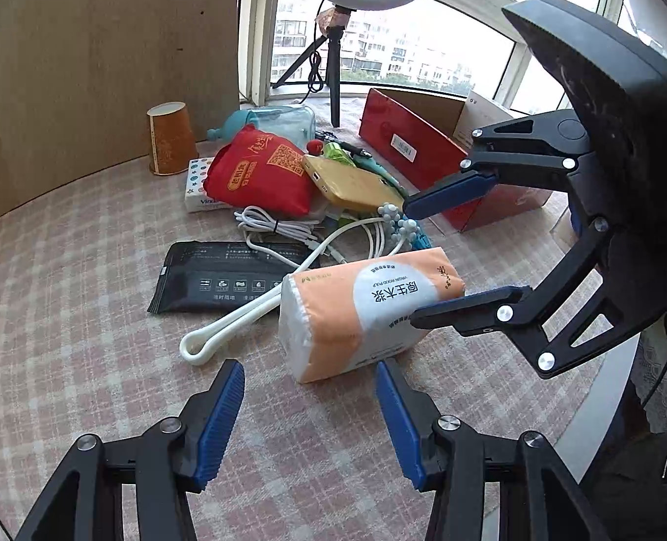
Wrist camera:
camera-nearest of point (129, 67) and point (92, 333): point (92, 333)
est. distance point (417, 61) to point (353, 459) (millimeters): 854
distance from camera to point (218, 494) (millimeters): 147
